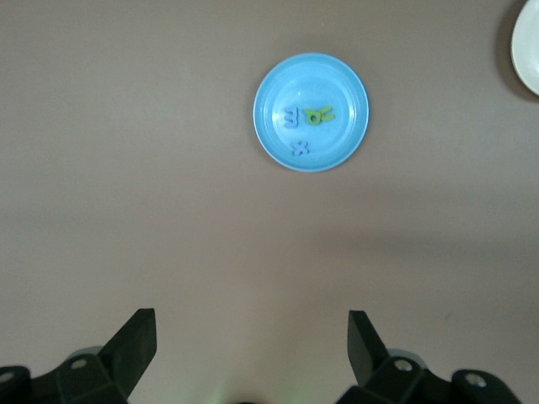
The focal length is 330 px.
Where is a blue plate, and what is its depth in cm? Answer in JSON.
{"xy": [312, 103], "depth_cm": 57.7}
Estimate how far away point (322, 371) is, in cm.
67.8
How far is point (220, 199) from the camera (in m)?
0.623
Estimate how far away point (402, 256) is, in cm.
62.7
